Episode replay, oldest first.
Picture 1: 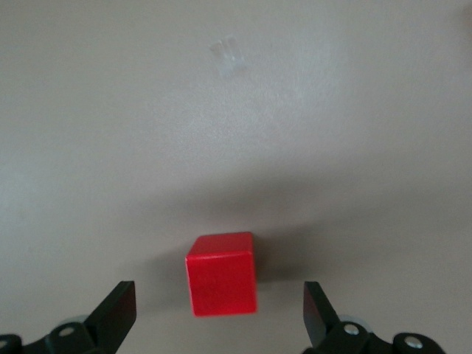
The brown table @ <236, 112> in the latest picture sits 9.6 inches from the camera.
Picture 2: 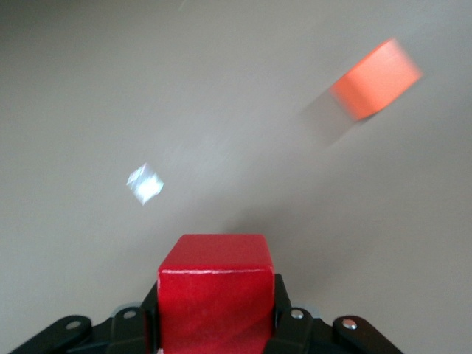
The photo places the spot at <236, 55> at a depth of 12.3 inches.
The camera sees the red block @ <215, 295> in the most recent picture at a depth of 4.7 inches.
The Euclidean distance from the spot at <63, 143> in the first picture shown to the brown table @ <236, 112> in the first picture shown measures 6.2 inches.
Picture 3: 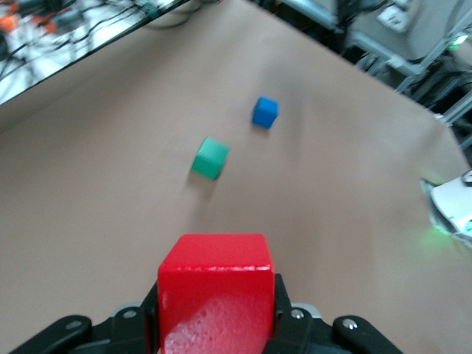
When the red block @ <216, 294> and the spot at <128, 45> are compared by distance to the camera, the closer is the red block @ <216, 294>.
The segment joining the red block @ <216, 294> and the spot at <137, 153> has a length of 16.9 inches.
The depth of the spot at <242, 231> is 19.4 inches.
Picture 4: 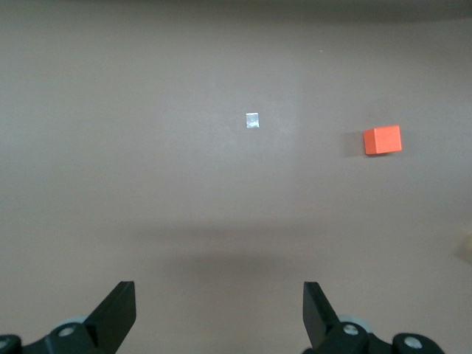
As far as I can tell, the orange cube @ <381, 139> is 21.3 inches from the camera.
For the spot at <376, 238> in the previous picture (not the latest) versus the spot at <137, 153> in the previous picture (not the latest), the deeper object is the spot at <376, 238> in the previous picture (not the latest).
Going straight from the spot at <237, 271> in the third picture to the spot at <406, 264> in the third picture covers 24.5 inches.
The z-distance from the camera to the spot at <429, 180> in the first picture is 9.5 inches.
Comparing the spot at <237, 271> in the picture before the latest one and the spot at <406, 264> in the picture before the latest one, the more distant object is the spot at <406, 264> in the picture before the latest one.
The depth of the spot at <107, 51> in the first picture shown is 9.5 inches.
